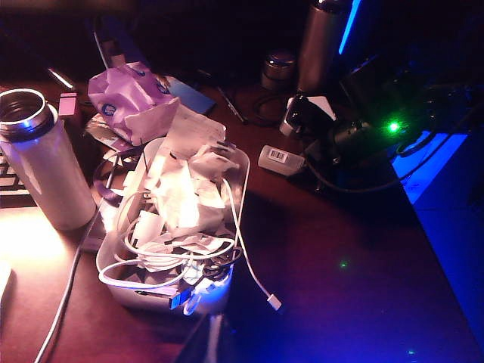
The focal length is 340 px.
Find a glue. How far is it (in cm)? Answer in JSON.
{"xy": [278, 157], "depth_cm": 57.3}
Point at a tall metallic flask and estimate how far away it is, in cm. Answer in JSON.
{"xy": [322, 46], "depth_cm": 64.5}
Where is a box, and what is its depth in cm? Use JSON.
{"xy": [244, 171], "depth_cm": 49.9}
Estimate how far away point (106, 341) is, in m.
0.41
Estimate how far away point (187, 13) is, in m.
0.78
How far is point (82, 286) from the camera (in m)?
0.44
